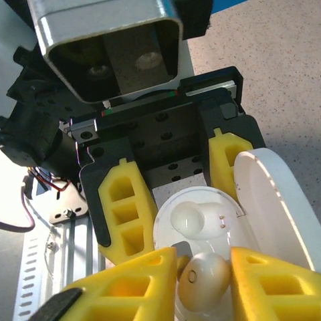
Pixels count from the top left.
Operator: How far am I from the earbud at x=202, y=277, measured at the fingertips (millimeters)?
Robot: 10 mm.
